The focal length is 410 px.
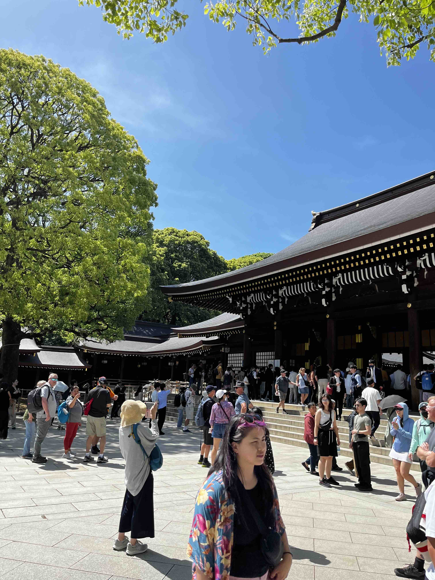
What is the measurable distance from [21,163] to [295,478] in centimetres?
1229

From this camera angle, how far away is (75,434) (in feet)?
28.9

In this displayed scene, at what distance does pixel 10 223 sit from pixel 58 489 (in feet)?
31.5

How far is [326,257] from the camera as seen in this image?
38.3 ft

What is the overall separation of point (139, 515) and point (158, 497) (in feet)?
6.97

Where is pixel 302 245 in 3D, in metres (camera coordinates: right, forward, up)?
(3.79, 18.38, 1.99)

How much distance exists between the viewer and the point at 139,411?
4.30 m

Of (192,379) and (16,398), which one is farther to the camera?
(192,379)

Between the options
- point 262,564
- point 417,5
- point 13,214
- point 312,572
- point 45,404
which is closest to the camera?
point 262,564

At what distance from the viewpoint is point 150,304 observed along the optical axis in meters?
30.4

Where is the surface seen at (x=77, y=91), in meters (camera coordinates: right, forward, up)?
(-5.23, 15.32, 7.44)

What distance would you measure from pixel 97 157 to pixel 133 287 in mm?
4980

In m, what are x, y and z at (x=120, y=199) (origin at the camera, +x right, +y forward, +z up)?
(-3.54, 15.01, 3.33)

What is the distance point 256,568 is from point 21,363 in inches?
925

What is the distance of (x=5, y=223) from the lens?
1298 centimetres

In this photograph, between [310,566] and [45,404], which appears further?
[45,404]

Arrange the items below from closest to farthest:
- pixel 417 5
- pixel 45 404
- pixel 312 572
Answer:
pixel 312 572, pixel 417 5, pixel 45 404

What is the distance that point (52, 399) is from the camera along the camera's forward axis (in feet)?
27.8

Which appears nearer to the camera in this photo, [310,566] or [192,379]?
[310,566]

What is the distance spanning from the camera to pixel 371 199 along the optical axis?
20109mm

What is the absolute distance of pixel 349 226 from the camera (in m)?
17.4

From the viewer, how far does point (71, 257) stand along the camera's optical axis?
1458 centimetres

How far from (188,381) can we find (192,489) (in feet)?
60.1
